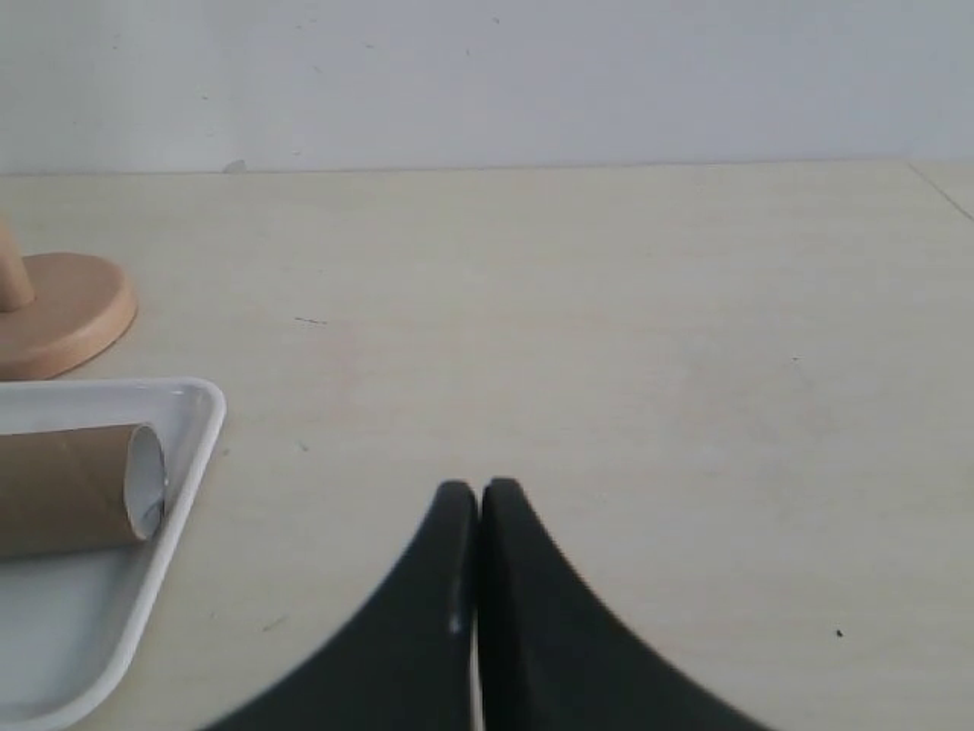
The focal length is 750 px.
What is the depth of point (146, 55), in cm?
61.4
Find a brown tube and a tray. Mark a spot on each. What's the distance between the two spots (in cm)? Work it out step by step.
Brown tube: at (79, 488), depth ≈ 30.7 cm
Tray: at (72, 609), depth ≈ 31.1 cm
Gap in the image plane ≈ 5.1 cm
Depth gap = 31.1 − 30.7 = 0.4 cm
Distance = √(gap in the image plane² + depth gap²) = √(5.1² + 0.4²) = 5.1 cm
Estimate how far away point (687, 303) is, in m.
0.49
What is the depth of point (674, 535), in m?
0.34
